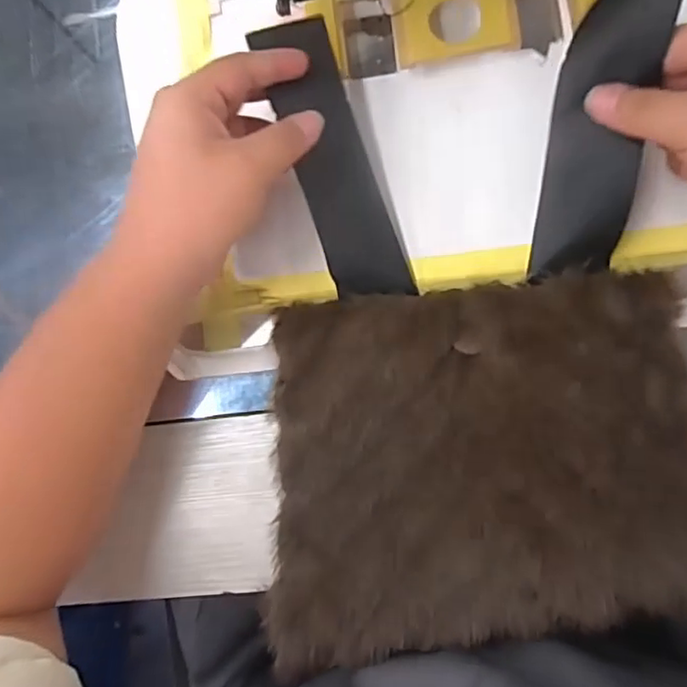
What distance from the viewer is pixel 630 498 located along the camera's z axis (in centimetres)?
32.2

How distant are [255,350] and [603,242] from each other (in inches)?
8.50

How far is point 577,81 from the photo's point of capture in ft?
1.036

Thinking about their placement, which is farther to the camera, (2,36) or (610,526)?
(2,36)

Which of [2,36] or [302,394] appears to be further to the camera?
[2,36]

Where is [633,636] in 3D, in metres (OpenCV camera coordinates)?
(0.185, 0.187, 0.388)

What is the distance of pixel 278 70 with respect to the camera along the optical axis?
330mm

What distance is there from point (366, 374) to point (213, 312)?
0.109 m

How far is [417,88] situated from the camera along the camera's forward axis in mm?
378

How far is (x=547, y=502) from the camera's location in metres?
0.329

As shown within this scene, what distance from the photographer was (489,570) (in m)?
0.327

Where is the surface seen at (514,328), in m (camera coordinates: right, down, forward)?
(0.099, -0.009, 0.344)

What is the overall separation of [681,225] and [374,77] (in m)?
0.208

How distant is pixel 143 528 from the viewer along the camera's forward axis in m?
0.388

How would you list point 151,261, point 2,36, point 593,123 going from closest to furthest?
point 151,261 < point 593,123 < point 2,36

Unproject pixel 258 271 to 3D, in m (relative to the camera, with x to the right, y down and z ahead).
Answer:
(-0.055, -0.047, 0.378)

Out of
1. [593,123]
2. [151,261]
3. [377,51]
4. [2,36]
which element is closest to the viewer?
[151,261]

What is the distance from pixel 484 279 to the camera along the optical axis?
1.175 feet

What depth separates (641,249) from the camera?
1.132 ft

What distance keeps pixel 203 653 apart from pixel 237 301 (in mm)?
307

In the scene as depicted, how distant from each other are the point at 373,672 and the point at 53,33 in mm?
469

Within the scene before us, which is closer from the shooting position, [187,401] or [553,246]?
[553,246]

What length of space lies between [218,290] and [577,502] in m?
0.247
